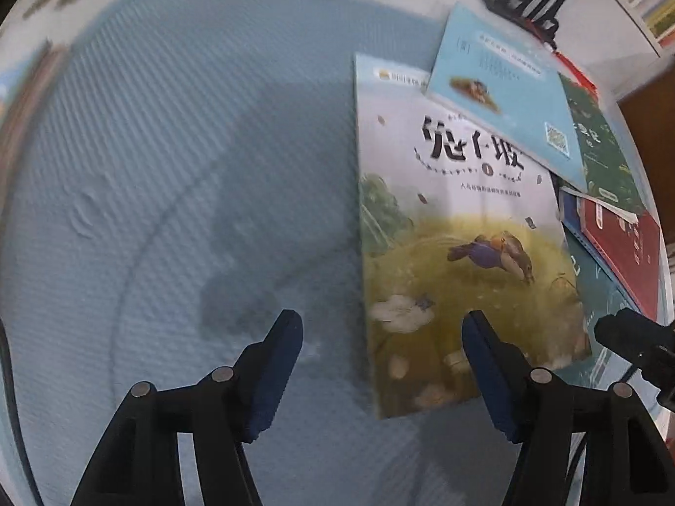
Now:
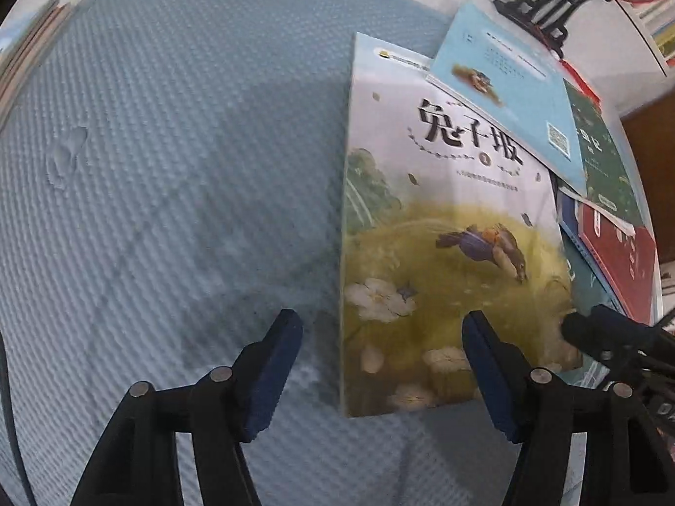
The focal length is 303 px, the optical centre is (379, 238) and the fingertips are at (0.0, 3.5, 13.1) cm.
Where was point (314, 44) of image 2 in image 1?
[314, 69]
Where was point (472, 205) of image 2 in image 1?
[478, 216]
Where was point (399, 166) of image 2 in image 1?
[409, 187]
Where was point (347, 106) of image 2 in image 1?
[355, 133]
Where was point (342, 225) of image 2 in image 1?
[362, 249]
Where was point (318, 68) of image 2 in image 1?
[322, 95]
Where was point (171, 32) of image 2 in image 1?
[170, 65]
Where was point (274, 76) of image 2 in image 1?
[279, 107]
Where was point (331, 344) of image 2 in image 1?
[362, 358]
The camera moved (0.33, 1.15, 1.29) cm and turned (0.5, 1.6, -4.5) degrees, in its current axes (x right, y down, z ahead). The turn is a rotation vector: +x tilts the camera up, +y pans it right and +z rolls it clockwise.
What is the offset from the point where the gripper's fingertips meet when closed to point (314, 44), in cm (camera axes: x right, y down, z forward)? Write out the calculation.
In image 1: (314, 69)
Lens distortion: too large to triangulate
Estimated depth ≈ 16.0 cm
Right of the camera ≈ -4.1 cm
Down from the camera ≈ -12.3 cm
From the fingertips = (right, down, depth) − fingertips = (-4.1, -12.3, 16.0) − (0.0, 3.5, 13.1) = (-4.1, -15.8, 2.9) cm
If I closed now, would that point be between the fingertips? no
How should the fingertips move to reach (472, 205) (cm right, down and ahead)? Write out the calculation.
In image 1: (478, 216)
Lens distortion: small
Corrected for the turn = (478, 216) rotated by (-0.5, -1.6, 4.5) degrees = (470, 226)
Parallax in y = 226 − 205 = 21 px
Pixels from centre = 226 − 238 = -12 px
Depth = (focal length × move down − pixels from centre × move ahead) / parallax = (303 × 1.15 − (-12) × 1.29) / 21 = (348.45 − (-15.48)) / 21 = 363.93 / 21 = 17.3 cm
Right of the camera ≈ 5.5 cm
Down from the camera ≈ -1.9 cm
From the fingertips = (right, down, depth) − fingertips = (5.5, -1.9, 17.3) − (0.0, 3.5, 13.1) = (5.5, -5.4, 4.2) cm
If I closed now, would that point be between the fingertips? no
